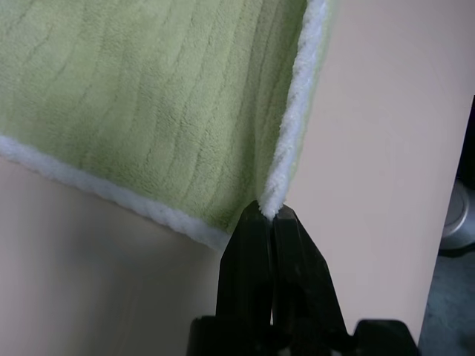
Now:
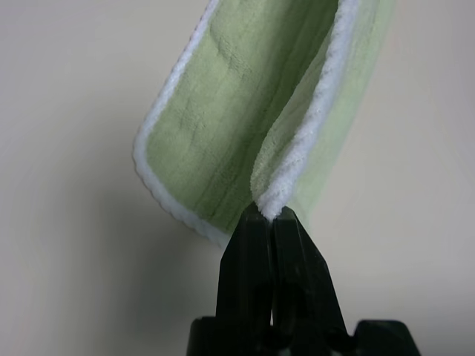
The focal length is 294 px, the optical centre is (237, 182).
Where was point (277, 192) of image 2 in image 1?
moved
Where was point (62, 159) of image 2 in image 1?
out of view
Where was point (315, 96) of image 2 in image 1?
moved
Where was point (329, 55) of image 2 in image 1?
moved
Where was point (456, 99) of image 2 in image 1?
out of view
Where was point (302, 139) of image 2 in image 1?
moved
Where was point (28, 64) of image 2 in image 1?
out of view
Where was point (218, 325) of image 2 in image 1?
on the gripper
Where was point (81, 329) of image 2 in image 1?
out of view
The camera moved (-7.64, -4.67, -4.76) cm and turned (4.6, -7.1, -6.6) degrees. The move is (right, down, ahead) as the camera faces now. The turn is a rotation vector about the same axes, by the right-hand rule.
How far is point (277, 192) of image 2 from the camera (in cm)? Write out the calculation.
Same point in image 1: it moved, so can't triangulate
Depth by eye ~ 10.0 cm
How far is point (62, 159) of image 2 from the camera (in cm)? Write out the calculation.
Same point in image 1: out of view, so can't triangulate
Depth by eye ~ 18.5 cm
